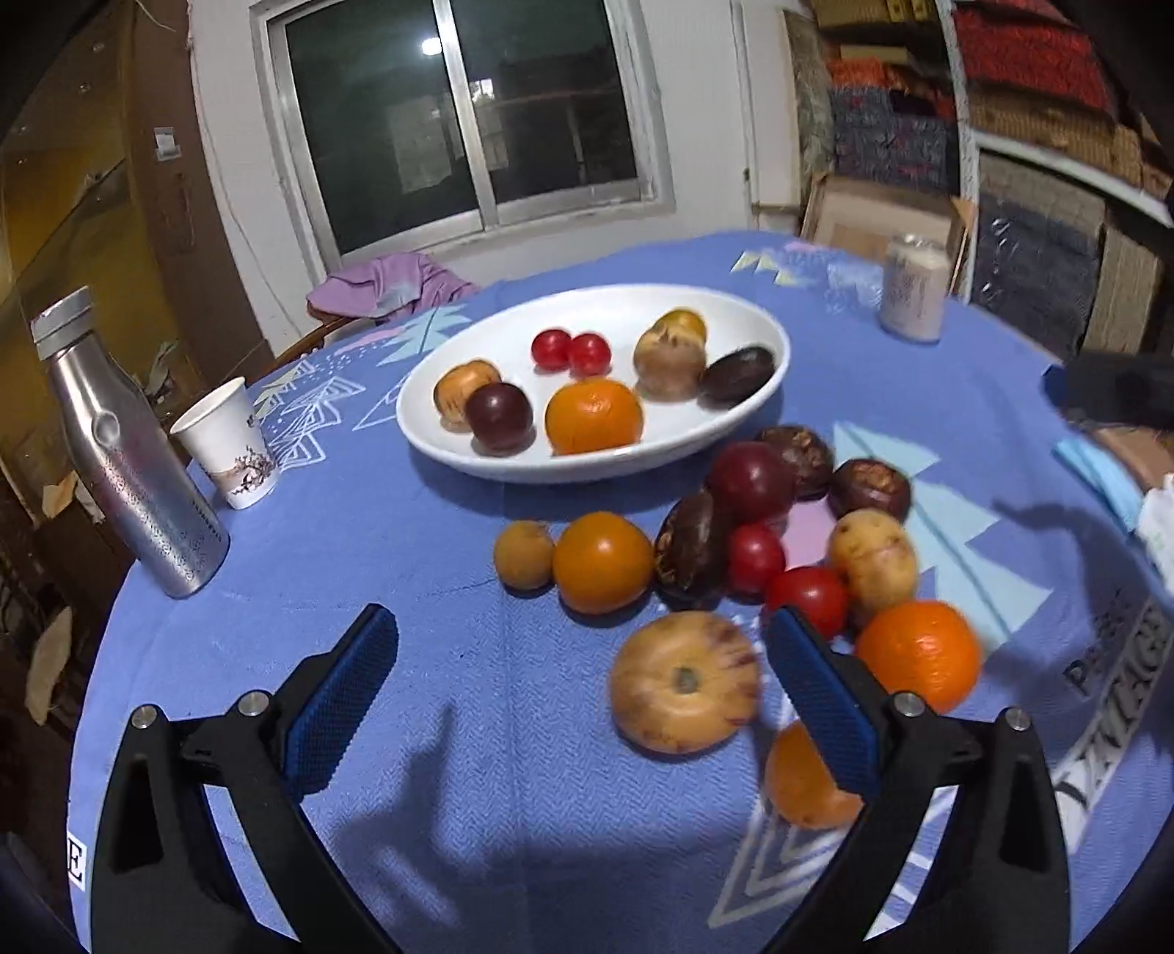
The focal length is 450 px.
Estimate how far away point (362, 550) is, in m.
0.22
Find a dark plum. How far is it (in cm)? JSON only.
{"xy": [501, 415], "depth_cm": 23.4}
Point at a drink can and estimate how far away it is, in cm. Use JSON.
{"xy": [914, 287], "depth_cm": 27.5}
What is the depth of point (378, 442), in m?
0.31
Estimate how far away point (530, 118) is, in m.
1.08
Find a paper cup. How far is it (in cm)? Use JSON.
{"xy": [224, 441], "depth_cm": 24.8}
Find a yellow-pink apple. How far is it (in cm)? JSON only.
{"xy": [684, 683], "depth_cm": 11.7}
